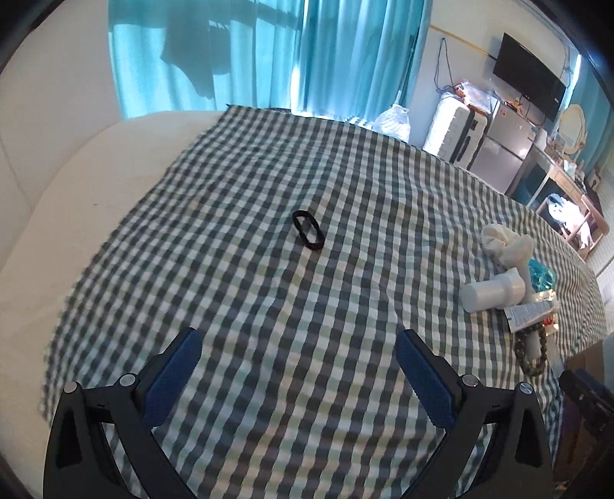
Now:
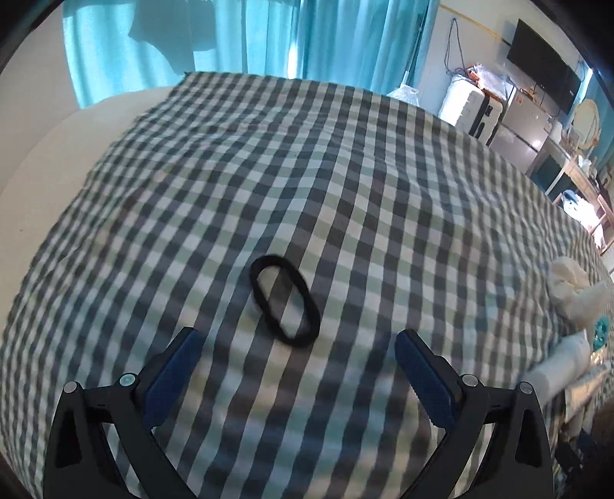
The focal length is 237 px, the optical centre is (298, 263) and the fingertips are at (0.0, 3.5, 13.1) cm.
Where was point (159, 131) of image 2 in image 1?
[218, 147]
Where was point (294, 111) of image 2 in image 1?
[306, 140]
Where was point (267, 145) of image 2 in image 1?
[292, 161]
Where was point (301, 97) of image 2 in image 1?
[310, 130]
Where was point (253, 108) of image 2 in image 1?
[280, 136]
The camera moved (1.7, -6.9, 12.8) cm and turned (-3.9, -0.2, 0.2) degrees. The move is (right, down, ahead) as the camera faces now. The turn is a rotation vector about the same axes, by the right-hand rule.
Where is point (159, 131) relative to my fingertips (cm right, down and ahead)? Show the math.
Match in image 1: (218, 147)
Lens distortion: too large to triangulate
Estimated depth ≈ 18.2 cm
Right of the camera ≈ -14.0 cm
Down from the camera ≈ -13.4 cm
From the fingertips = (right, down, depth) − fingertips = (-14.0, -13.4, 18.2) − (0.0, 3.5, 13.1) = (-14.0, -16.9, 5.1) cm
Between the fingers? no
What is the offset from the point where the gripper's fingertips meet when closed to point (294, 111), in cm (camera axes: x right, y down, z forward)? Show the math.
Match in image 1: (306, 140)
Lens distortion: too large to triangulate
Estimated depth ≈ 19.8 cm
Right of the camera ≈ -0.3 cm
Down from the camera ≈ -14.9 cm
From the fingertips = (right, down, depth) − fingertips = (-0.3, -14.9, 19.8) − (0.0, 3.5, 13.1) = (-0.3, -18.4, 6.7) cm
Between the fingers? no
